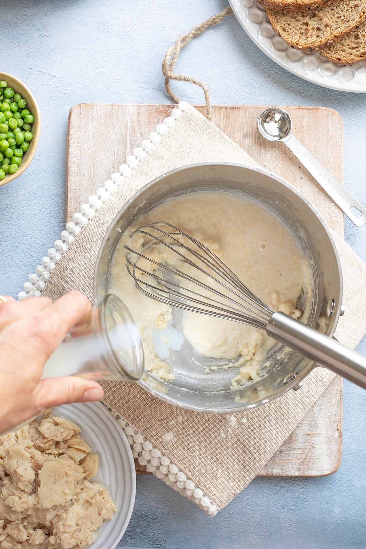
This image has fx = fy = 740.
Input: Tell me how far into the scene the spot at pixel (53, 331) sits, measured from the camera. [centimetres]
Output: 43.5cm.
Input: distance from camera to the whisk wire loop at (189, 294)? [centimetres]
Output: The whisk wire loop at (189, 294) sits about 57.2cm away.
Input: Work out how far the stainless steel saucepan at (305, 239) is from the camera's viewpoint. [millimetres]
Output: Depth: 551mm.
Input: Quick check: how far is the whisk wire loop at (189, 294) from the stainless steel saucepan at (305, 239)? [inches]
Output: approx 3.8in
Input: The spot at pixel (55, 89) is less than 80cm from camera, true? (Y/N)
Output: Y
